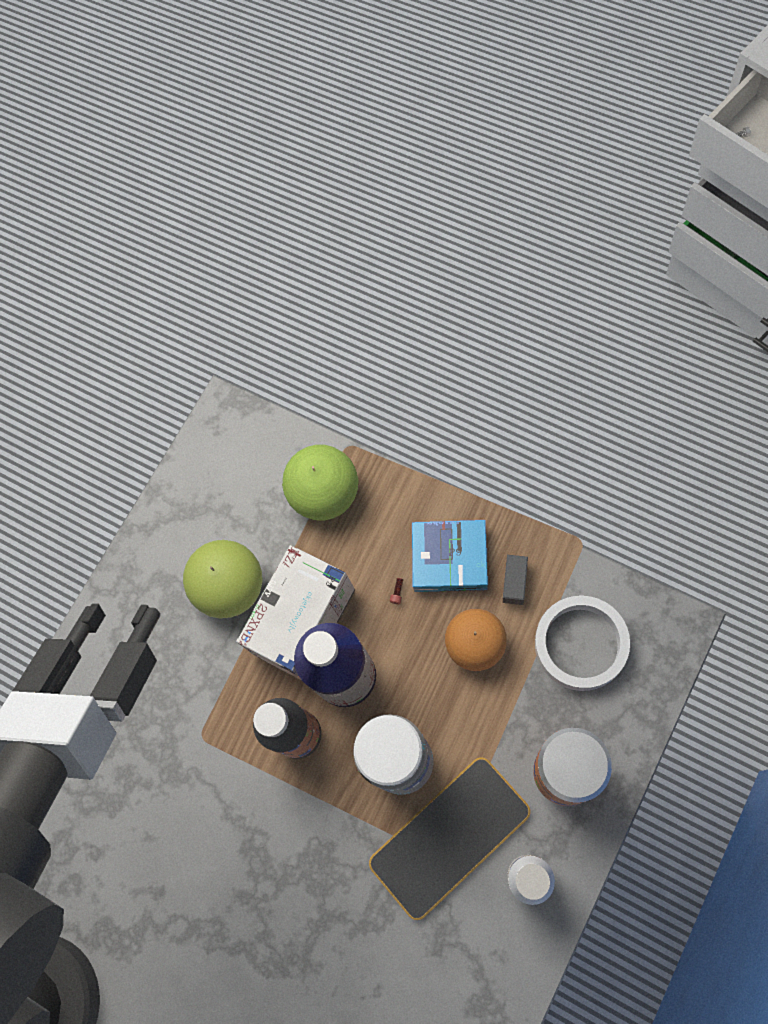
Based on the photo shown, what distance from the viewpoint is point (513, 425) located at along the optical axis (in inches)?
82.11

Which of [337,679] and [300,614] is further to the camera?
[300,614]

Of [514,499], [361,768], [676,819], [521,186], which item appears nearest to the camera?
[361,768]

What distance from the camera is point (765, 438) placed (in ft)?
6.638

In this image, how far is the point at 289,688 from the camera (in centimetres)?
109.0

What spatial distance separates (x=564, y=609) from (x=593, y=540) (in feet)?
3.144

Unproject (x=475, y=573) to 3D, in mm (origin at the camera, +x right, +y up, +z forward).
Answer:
(97, -65, 1081)

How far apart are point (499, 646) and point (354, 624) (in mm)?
166

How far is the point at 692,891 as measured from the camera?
178.8 centimetres

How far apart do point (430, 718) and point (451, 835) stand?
11.9 centimetres

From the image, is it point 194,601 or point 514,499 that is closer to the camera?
point 194,601

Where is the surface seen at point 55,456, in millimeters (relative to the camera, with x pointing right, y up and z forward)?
(-699, 118, 2169)

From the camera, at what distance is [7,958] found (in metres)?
0.576

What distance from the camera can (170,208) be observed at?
233.0 cm

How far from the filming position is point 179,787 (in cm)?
107.0

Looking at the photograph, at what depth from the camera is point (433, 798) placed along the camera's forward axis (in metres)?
1.034

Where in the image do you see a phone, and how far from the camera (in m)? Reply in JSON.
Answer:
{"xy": [449, 838], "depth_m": 1.019}

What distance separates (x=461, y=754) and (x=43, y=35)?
2.250 m

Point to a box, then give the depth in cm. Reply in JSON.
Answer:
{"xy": [449, 556], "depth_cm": 108.9}
